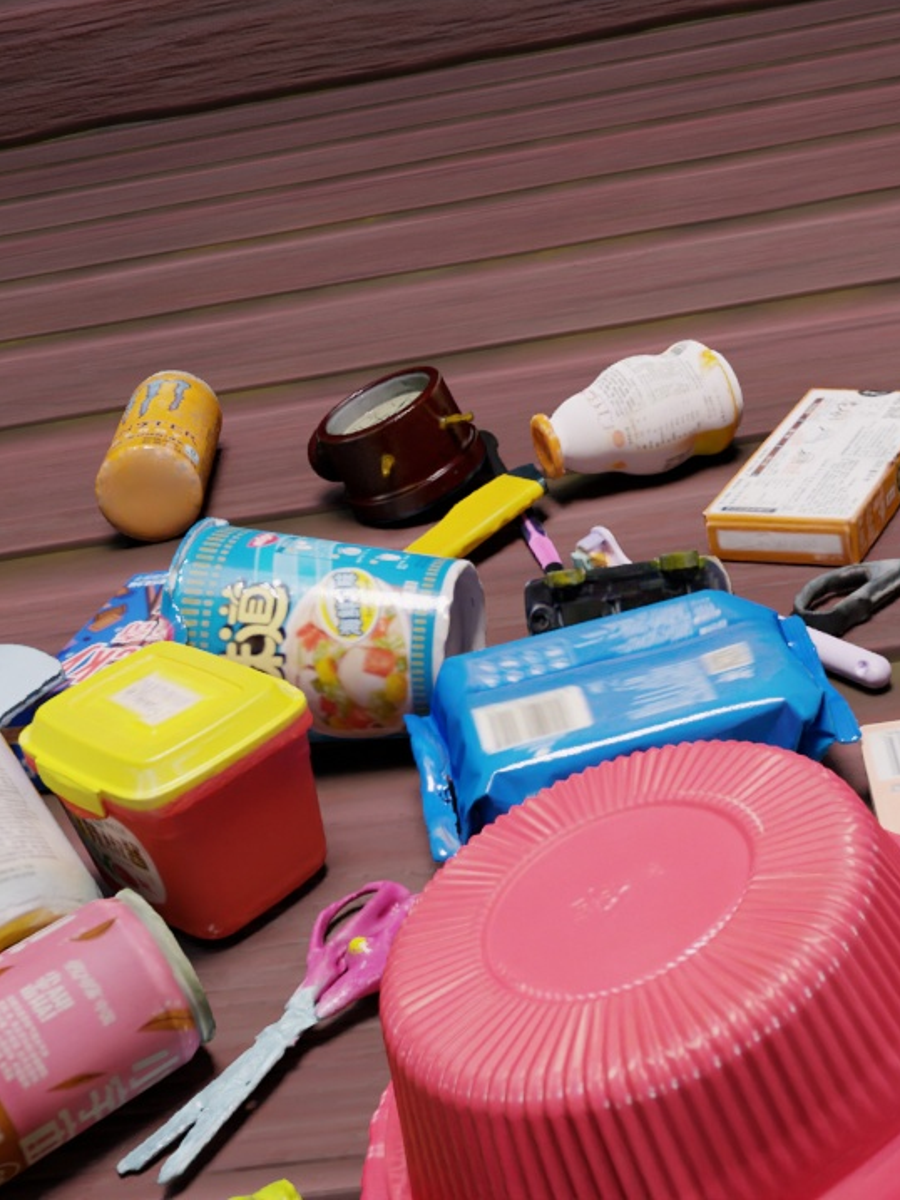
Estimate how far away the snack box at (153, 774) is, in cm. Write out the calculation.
Edges: (122, 658), (277, 904)
Physical span parallel to the image plane ≈ 10.3 cm
Span in pixels = √((277 - 122)² + (904 - 658)²) = 291 px
Focal length ≈ 1540 px
Distance = focal length · physical span / span in pixels = 1540 · 10.3 / 291 = 54.5 cm
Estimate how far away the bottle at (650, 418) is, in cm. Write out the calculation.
Edges: (533, 449), (741, 386)
Physical span parallel to the image plane ≈ 11.5 cm
Span in pixels = √((741 - 533)² + (449 - 386)²) = 217 px
Distance = focal length · physical span / span in pixels = 1540 · 11.5 / 217 = 81.6 cm
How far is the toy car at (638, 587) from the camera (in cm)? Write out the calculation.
Edges: (524, 610), (722, 566)
Physical span parallel to the image plane ≈ 8.5 cm
Span in pixels = √((722 - 524)² + (610 - 566)²) = 203 px
Distance = focal length · physical span / span in pixels = 1540 · 8.5 / 203 = 64.5 cm
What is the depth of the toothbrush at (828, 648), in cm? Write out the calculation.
Edges: (578, 541), (891, 674)
Physical span parallel to the image plane ≈ 14.6 cm
Span in pixels = √((891 - 578)² + (674 - 541)²) = 340 px
Distance = focal length · physical span / span in pixels = 1540 · 14.6 / 340 = 66.1 cm
